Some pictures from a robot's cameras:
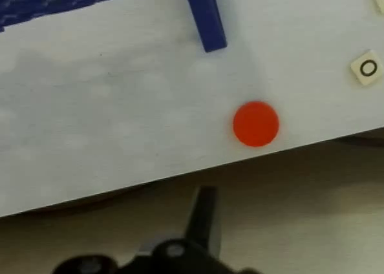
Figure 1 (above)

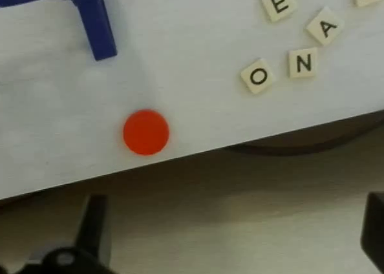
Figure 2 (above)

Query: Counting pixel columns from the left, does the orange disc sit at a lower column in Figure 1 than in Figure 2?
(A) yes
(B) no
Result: B
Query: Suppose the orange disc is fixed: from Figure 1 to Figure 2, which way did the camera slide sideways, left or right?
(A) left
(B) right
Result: B
